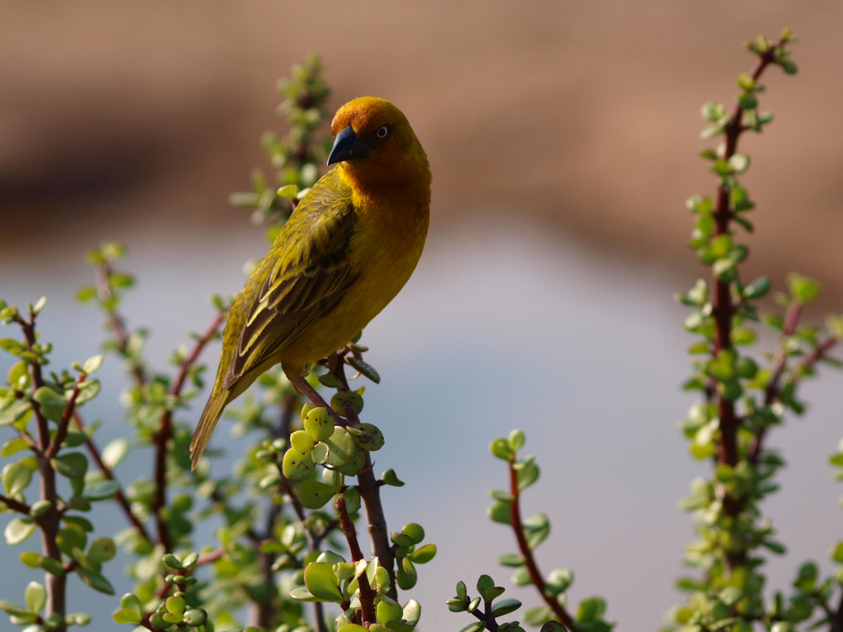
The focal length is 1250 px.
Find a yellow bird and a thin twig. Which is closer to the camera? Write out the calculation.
Yellow bird: pixel (330, 259), depth ≈ 51.2 cm
Thin twig: pixel (728, 308), depth ≈ 45.4 cm
Compare the depths: 45.4 < 51.2
Closer: thin twig
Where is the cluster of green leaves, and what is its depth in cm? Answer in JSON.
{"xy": [292, 148], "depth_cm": 52.1}
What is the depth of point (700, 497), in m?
0.47
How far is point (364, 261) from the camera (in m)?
0.51
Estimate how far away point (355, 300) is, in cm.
50.7
